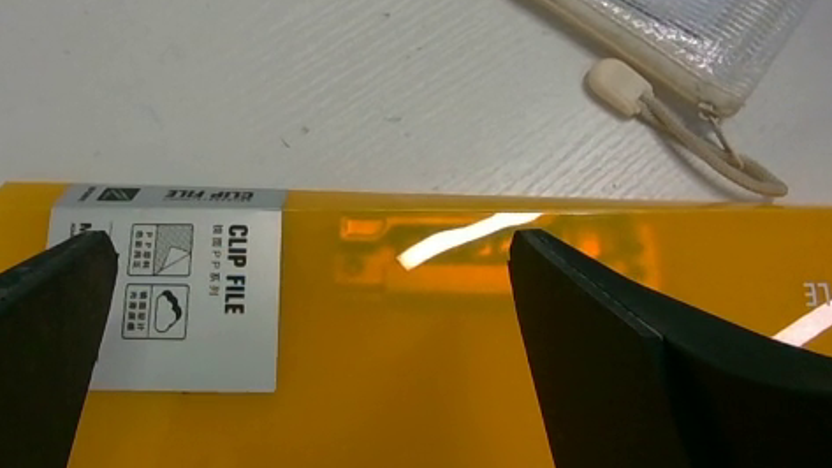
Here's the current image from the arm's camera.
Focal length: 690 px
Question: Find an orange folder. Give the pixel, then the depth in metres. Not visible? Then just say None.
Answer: (472, 460), 0.191 m

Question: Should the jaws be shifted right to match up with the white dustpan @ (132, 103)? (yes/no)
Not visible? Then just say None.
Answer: None

